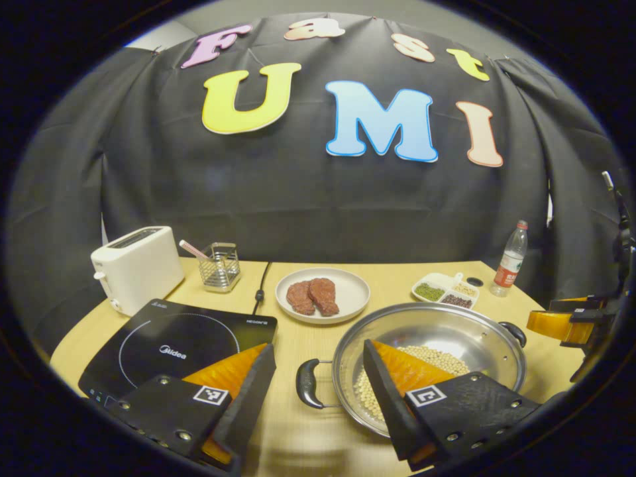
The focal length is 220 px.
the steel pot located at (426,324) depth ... 0.306 m
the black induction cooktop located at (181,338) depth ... 0.245 m
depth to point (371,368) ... 0.113 m
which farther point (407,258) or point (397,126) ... Point (407,258)
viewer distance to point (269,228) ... 0.676 m
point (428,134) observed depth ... 0.564 m
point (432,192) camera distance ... 0.627 m
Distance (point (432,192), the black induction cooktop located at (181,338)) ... 0.794 m
